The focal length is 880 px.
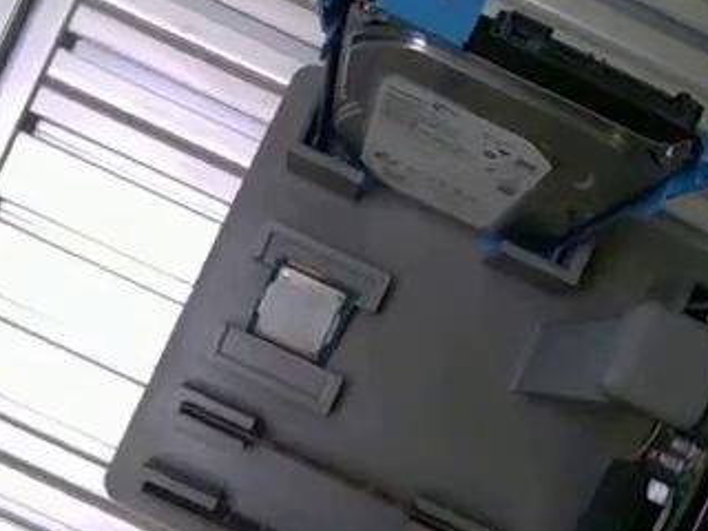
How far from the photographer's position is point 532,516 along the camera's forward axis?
369 mm

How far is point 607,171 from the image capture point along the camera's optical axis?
0.858 ft

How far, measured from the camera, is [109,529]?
36.6 cm

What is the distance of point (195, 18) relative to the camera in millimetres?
393

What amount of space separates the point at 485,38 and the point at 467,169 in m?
0.076

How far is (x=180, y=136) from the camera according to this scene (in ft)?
1.269

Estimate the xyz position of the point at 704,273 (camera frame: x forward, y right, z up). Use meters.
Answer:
(0.388, 0.152, -0.004)

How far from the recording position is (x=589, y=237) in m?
0.339

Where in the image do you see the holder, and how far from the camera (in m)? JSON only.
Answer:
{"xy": [490, 417], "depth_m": 0.373}

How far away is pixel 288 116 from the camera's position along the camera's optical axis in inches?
15.07

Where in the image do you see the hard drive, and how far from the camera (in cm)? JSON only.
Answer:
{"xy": [456, 147], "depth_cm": 29.3}

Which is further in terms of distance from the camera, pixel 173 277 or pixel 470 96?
pixel 173 277

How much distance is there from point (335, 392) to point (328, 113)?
0.370 ft

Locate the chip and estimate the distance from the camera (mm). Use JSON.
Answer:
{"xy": [302, 306], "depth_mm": 365}

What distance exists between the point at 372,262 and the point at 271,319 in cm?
5.0

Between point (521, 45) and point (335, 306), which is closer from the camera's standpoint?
point (521, 45)

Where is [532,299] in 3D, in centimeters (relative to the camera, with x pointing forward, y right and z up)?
(38.0, 7.6, -1.5)

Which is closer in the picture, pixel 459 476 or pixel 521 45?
pixel 521 45

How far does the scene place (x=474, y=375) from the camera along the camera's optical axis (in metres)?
0.374

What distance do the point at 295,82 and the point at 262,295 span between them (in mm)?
93
